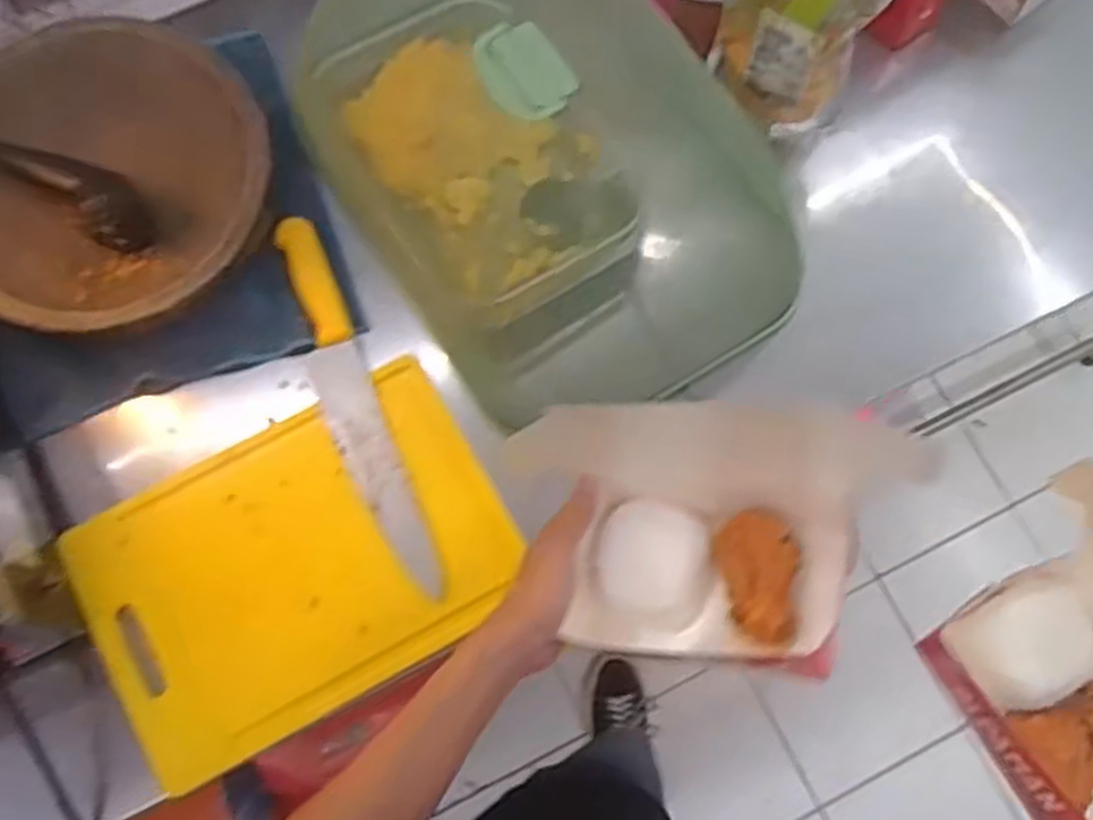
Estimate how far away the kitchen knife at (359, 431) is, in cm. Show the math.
Edges: (283, 219), (426, 596)
True size across the view ≈ 35.9 cm
Size in pixels = sqrt((426 - 283)^2 + (596 - 219)^2) = 403 px
Focal length ≈ 870 px
Distance from the camera = focal length * true size / size in pixels = 870 * 35.9 / 403 = 77.5 cm
